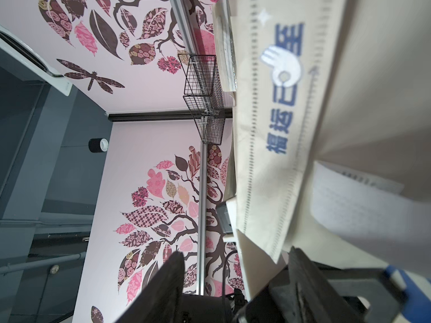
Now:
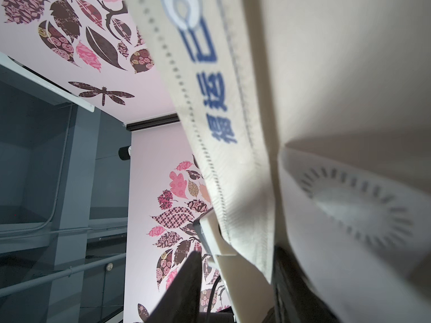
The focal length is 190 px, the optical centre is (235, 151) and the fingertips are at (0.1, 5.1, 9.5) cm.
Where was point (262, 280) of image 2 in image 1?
[269, 261]
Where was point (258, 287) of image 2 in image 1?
[267, 268]
